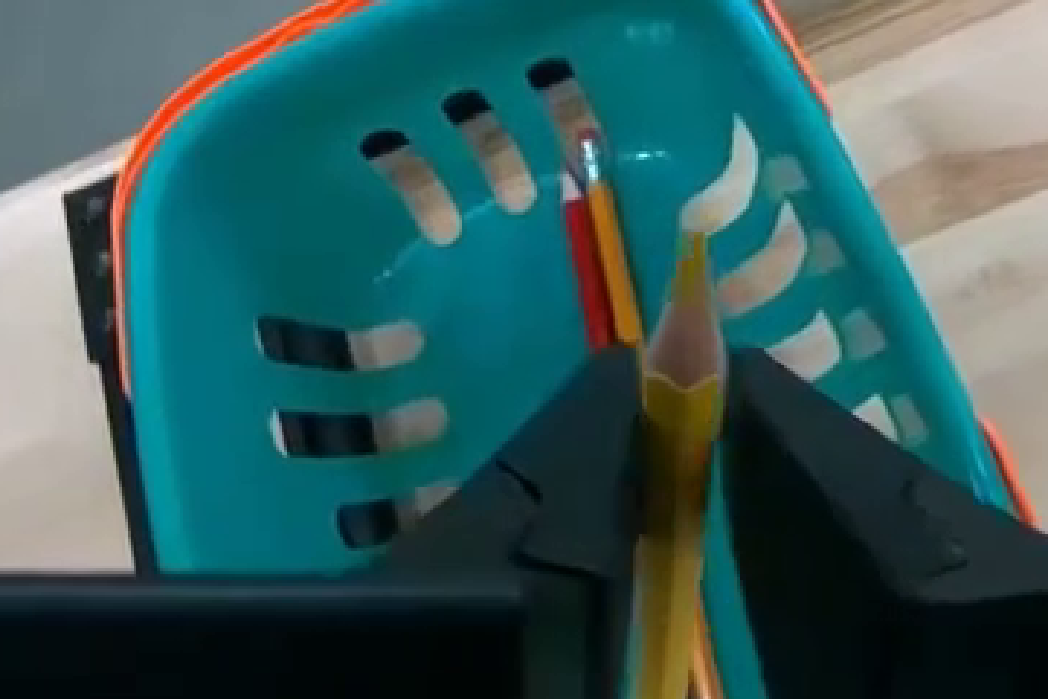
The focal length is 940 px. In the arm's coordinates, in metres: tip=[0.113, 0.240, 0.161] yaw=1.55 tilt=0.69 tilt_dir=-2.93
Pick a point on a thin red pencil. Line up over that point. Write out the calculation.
Thin red pencil: at (590, 288)
Going straight down, the gripper lands at: (694, 392)
Error right in the image ≈ -0.048 m
Error up in the image ≈ 0.057 m
Image right, in the arm's axes = (cos(yaw), sin(yaw)) = (cos(1.55), sin(1.55)) = (0.021, 1.000)
Image up, in the arm's axes = (-sin(yaw), cos(yaw)) = (-1.000, 0.021)
Move = error right × image right + error up × image up = -0.048 × (0.021, 1.000) + 0.057 × (-1.000, 0.021) = (-0.058, -0.047) m
New position = tip + move = (0.113, 0.240) + (-0.058, -0.047) = (0.055, 0.193) m
Distance to move = √((-0.058)² + (-0.047)²) = 0.075 m
Lined up before the move (within 0.02 m)? 0.075 ≥ 0.02, so no
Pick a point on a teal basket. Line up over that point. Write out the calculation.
Teal basket: at (274, 233)
Going straight down, the gripper lands at: (694, 392)
Error right in the image ≈ -0.127 m
Error up in the image ≈ 0.064 m
Image right, in the arm's axes = (cos(yaw), sin(yaw)) = (cos(1.55), sin(1.55)) = (0.021, 1.000)
Image up, in the arm's axes = (-sin(yaw), cos(yaw)) = (-1.000, 0.021)
Move = error right × image right + error up × image up = -0.127 × (0.021, 1.000) + 0.064 × (-1.000, 0.021) = (-0.067, -0.126) m
New position = tip + move = (0.113, 0.240) + (-0.067, -0.126) = (0.046, 0.114) m
Distance to move = √((-0.067)² + (-0.126)²) = 0.143 m
Lined up before the move (within 0.02 m)? 0.143 ≥ 0.02, so no
